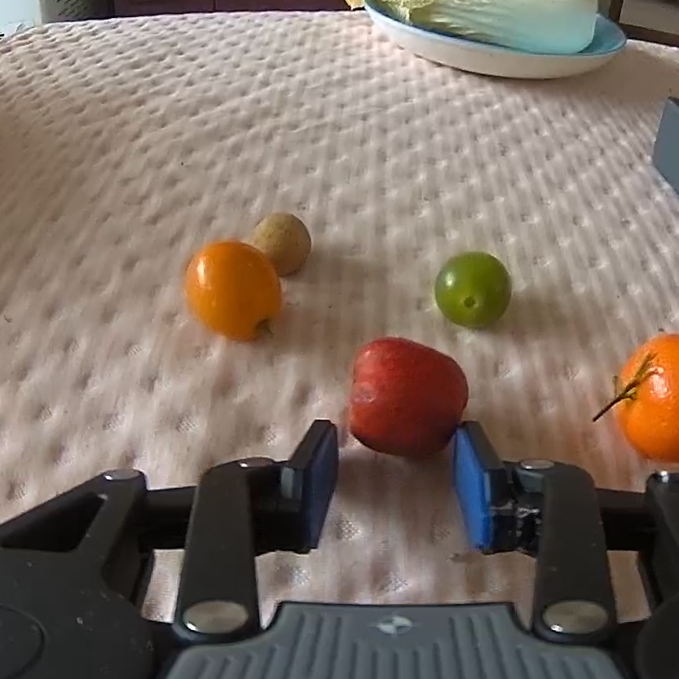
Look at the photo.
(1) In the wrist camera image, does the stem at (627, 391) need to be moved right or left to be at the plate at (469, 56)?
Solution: Left
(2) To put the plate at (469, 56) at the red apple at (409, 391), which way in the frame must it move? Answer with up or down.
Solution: Down
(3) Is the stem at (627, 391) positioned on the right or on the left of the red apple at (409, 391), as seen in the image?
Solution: Right
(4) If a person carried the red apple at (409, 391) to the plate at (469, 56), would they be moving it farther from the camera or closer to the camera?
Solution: Farther
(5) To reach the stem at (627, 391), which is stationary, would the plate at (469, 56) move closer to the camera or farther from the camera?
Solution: Closer
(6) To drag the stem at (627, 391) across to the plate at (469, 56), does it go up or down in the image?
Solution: Up
